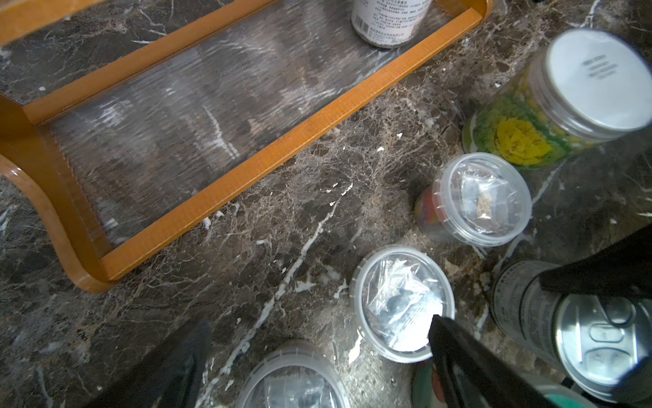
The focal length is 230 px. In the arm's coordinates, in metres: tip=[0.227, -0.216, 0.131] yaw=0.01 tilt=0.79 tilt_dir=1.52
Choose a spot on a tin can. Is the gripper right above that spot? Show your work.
Tin can: pixel (385, 21)
Where the gripper would land: (312, 300)
Offset right in the picture ≈ 0.074 m
Offset up in the picture ≈ 0.254 m
Picture right, in the arm's axes = (cos(yaw), sin(yaw)) = (cos(0.01), sin(0.01)) = (1.000, 0.010)
Picture up, in the arm's axes = (-sin(yaw), cos(yaw)) = (-0.010, 1.000)
Move = offset right × picture right + offset up × picture up = 0.074 × (1.000, 0.010) + 0.254 × (-0.010, 1.000) = (0.071, 0.255) m
New position = tip + move = (0.227, -0.216) + (0.071, 0.255) = (0.298, 0.039) m
Length of the move = √(0.071² + 0.255²) = 0.265 m
Lined up (within 0.02 m)? 0.265 ≥ 0.02, so no
